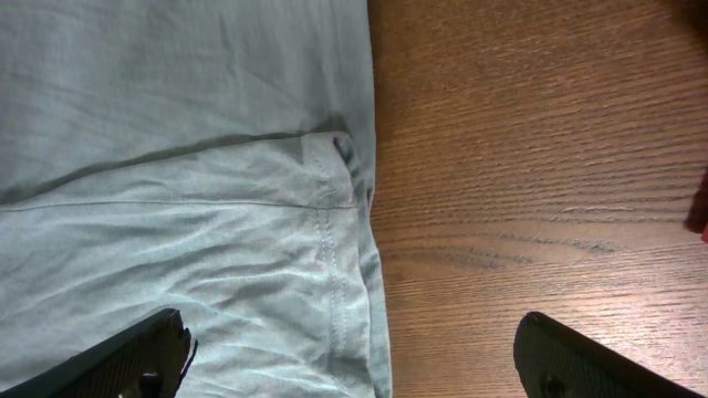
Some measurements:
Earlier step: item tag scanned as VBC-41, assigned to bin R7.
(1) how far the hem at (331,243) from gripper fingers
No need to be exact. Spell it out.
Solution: nine centimetres
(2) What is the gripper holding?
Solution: Nothing; it's open
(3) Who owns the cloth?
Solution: I can't tell from the photo who owns the cloth.
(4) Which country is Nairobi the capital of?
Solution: Nairobi is the capital of Kenya.
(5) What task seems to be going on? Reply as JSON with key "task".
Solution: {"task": "folding or handling fabric"}
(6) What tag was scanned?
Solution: The scanned tag was VBC-41.
